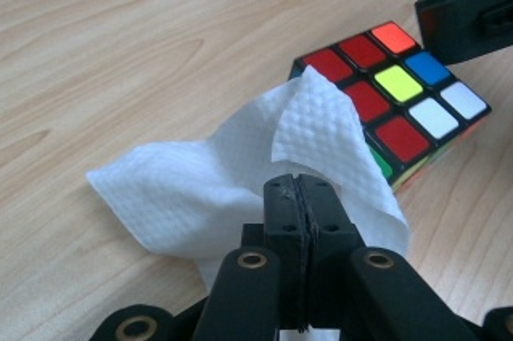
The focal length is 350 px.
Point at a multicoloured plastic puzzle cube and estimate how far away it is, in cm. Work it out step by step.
Pixel: (394, 89)
Opposite edges: (344, 40), (443, 150)
Apparent size = √((443 - 344)² + (150 - 40)²) = 148 px
Actual size ≈ 5.5 cm
Distance = focal length × actual size / apparent size = 350 × 5.5 / 148 = 13.0 cm
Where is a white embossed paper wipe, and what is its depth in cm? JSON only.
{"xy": [219, 193], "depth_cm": 10.5}
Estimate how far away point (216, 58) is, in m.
0.198
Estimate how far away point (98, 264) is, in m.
0.135
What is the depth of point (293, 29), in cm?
22.2
